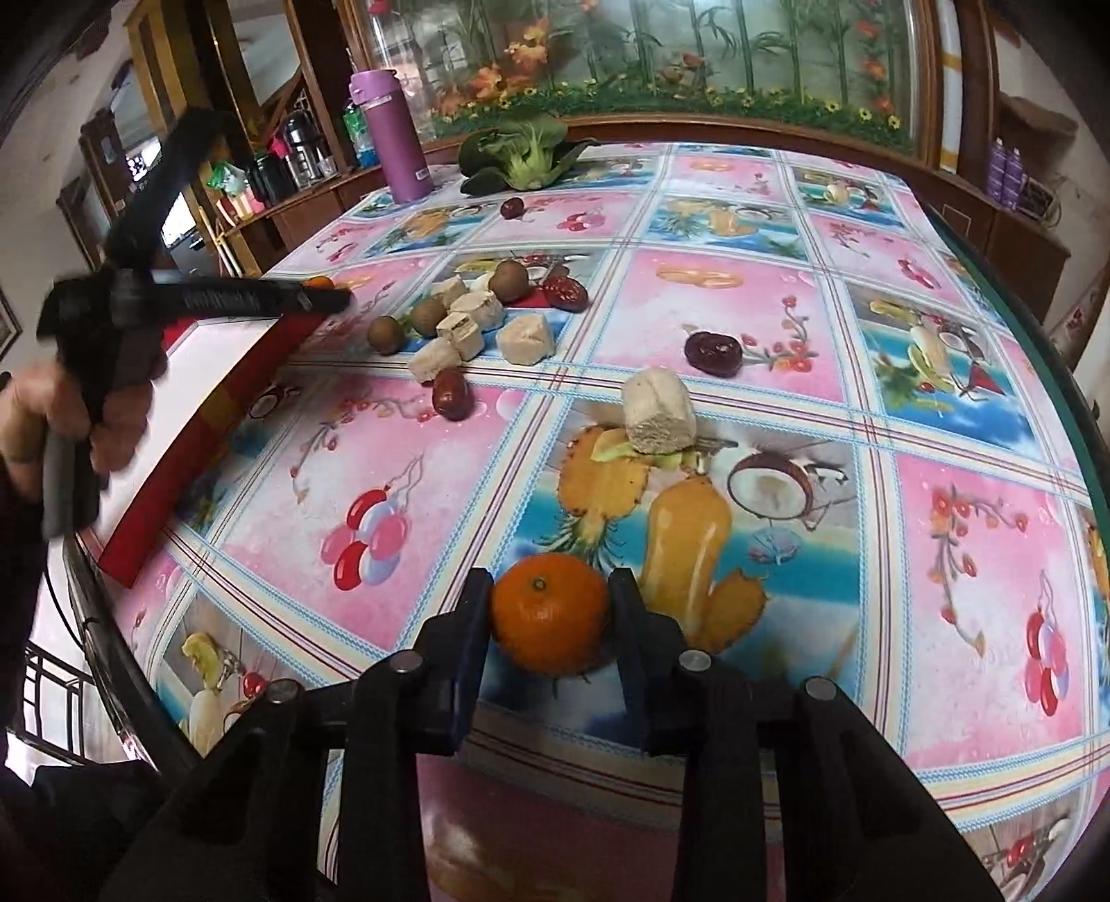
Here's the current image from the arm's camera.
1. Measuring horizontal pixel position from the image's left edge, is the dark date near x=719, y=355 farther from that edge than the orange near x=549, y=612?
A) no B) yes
B
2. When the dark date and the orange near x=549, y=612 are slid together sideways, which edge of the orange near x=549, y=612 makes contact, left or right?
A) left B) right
B
